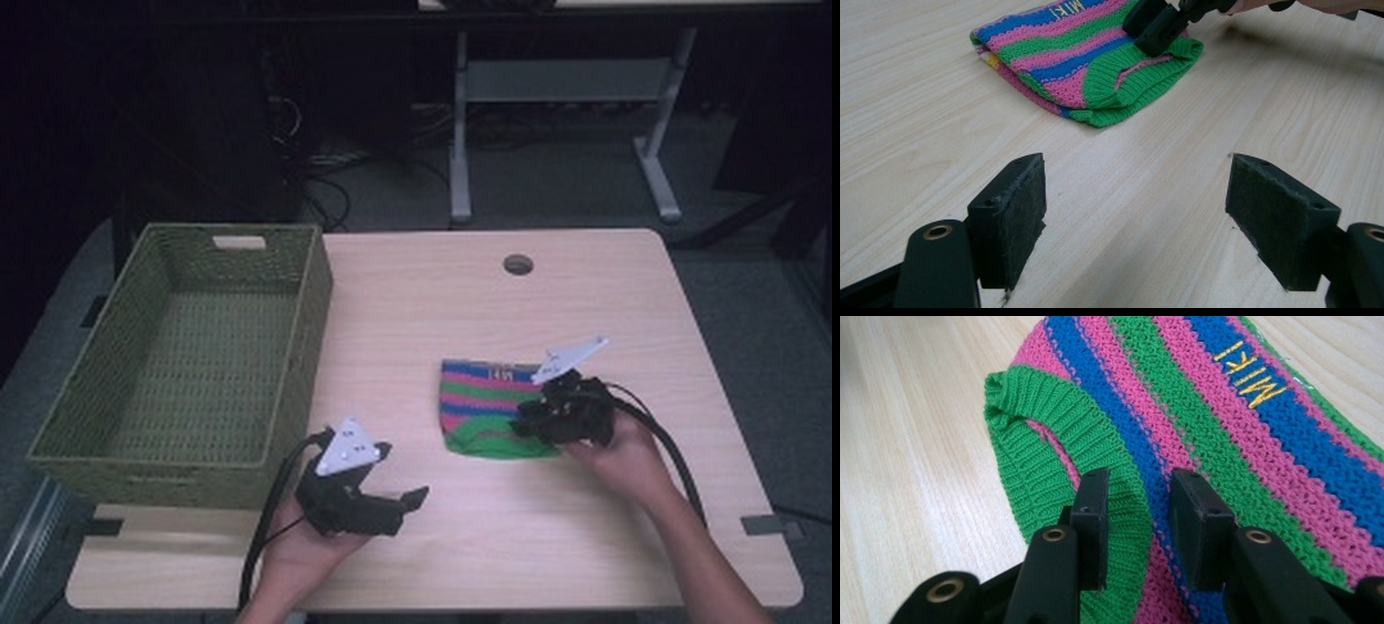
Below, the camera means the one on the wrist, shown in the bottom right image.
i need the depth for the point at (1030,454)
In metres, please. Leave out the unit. 0.111
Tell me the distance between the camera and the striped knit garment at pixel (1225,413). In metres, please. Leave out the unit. 0.098
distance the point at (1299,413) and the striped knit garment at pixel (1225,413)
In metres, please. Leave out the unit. 0.024
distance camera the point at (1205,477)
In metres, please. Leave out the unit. 0.095
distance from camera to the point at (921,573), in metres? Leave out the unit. 0.114
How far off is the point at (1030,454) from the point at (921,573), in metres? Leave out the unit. 0.068
